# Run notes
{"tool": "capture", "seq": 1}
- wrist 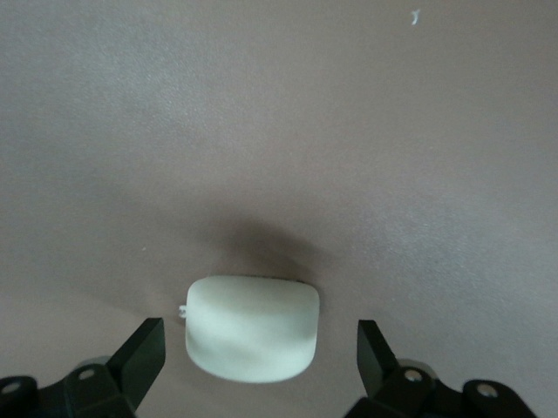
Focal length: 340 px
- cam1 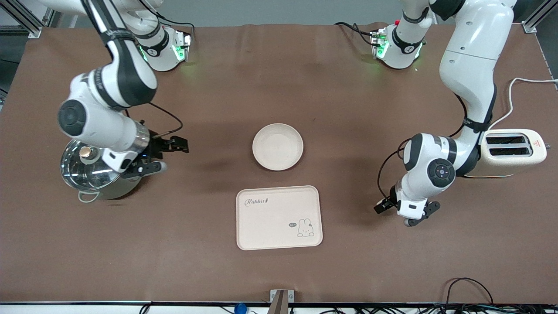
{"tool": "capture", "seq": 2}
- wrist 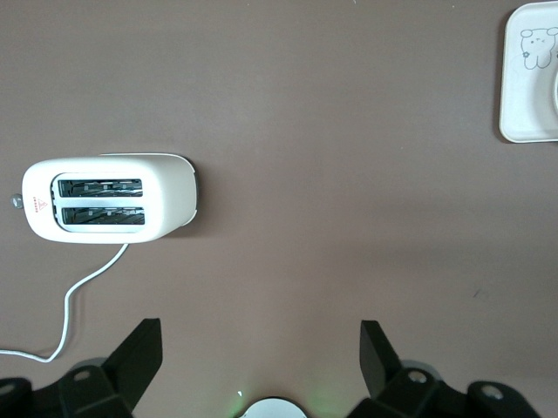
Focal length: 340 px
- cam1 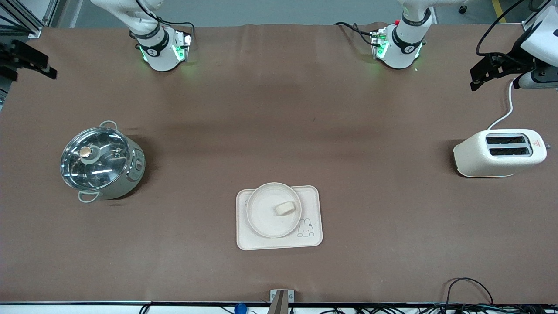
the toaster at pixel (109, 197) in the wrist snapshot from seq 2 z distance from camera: 500 millimeters
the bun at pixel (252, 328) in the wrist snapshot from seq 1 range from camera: 145 millimeters
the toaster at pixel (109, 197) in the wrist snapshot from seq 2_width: 134 millimeters
